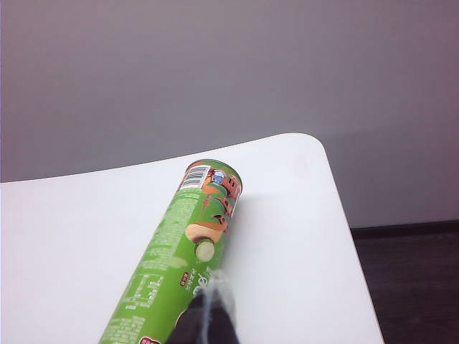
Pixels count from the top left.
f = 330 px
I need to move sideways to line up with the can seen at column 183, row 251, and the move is 36 mm left.
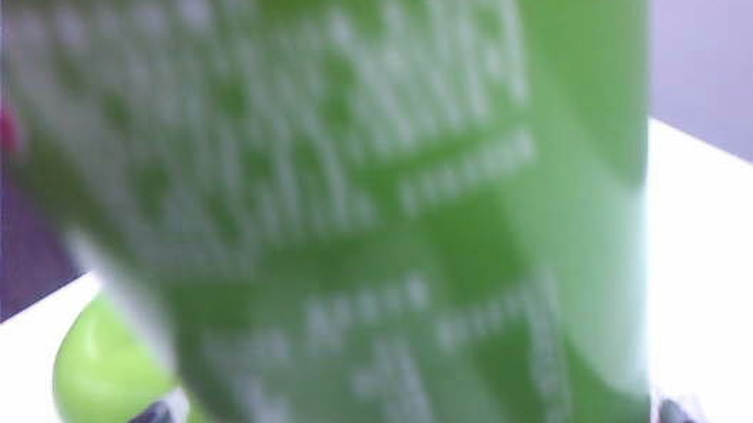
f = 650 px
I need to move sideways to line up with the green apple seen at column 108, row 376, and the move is 95 mm left.
